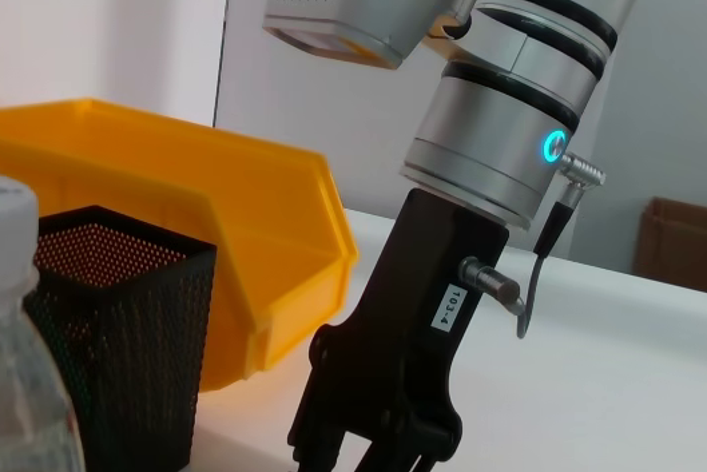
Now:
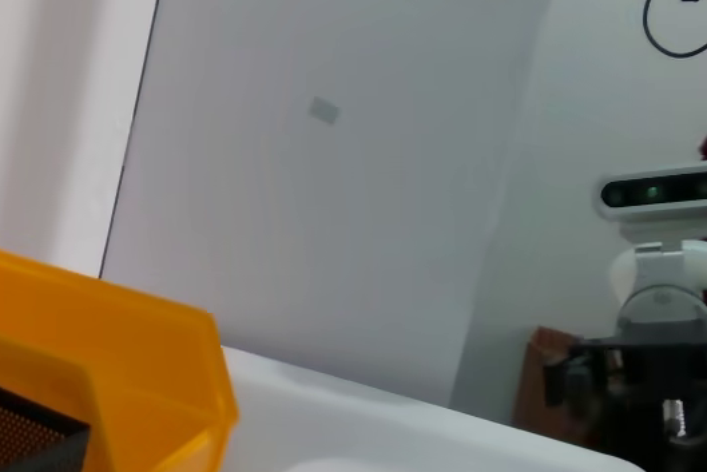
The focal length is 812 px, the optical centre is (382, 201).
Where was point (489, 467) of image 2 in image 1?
[615, 310]
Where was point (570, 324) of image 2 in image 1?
[687, 192]
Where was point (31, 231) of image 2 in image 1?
[142, 93]
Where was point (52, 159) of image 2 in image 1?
[155, 18]
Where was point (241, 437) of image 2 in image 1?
[361, 283]
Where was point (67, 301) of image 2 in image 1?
[182, 147]
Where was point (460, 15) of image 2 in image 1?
out of view
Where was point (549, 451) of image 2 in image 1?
[679, 296]
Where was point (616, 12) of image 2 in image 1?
out of view
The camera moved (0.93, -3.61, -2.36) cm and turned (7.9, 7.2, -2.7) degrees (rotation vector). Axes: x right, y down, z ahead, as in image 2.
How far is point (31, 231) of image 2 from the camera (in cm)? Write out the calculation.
In image 1: (142, 93)
Lens distortion: small
Without the rotation = (142, 93) rotated by (-7.9, -7.2, 2.7) degrees = (32, 189)
Disparity in y = 189 - 231 = -42 px
Pixels from centre = 189 - 201 = -12 px
Depth = (focal length * move down - pixels from centre * move ahead) / disparity = (812 * (-3.61) - (-12) * (-2.36)) / (-42) = (-2931.32 - 28.32) / (-42) = -2959.64 / (-42) = 70.5 cm
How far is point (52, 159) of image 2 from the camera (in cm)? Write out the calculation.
In image 1: (155, 18)
Lens distortion: small
Without the rotation = (155, 18) rotated by (-7.9, -7.2, 2.7) degrees = (53, 115)
Disparity in y = 115 - 159 = -44 px
Pixels from centre = 115 - 201 = -86 px
Depth = (focal length * move down - pixels from centre * move ahead) / disparity = (812 * (-3.61) - (-86) * (-2.36)) / (-44) = (-2931.32 - 202.96) / (-44) = -3134.28 / (-44) = 71.2 cm
